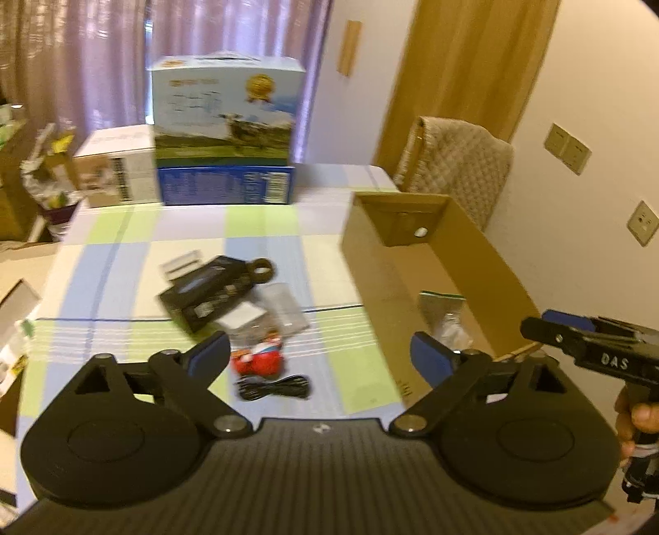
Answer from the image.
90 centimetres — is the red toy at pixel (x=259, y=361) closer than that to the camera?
Yes.
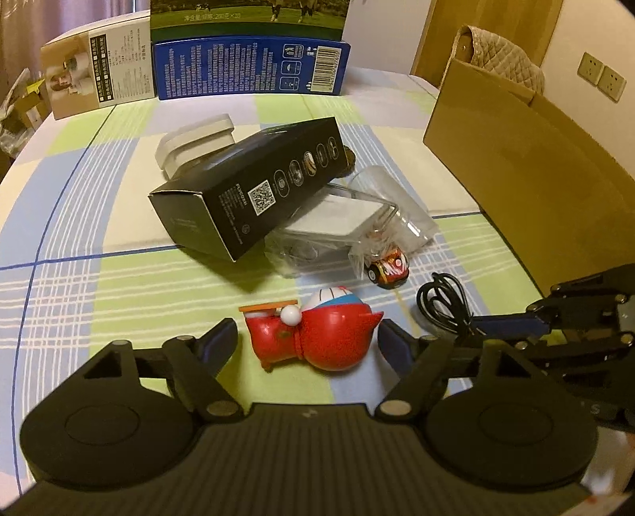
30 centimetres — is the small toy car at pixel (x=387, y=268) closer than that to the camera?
Yes.
